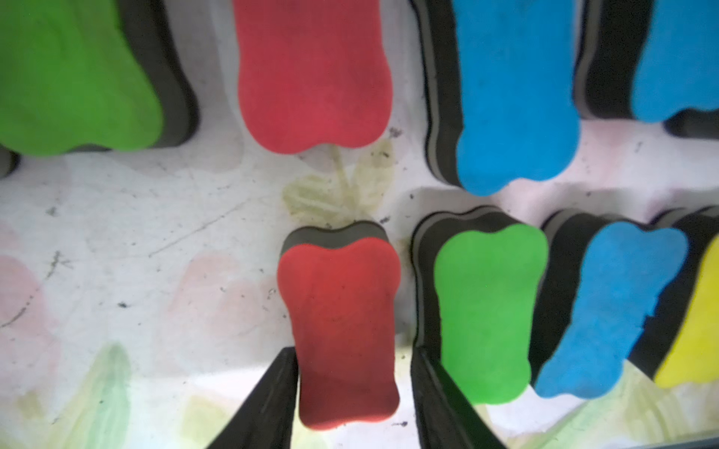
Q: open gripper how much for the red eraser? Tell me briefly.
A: Roughly 1.3 in.
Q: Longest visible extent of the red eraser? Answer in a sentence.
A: It's about 2.7 in long.
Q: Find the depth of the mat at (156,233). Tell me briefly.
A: About 3.4 in from the camera.
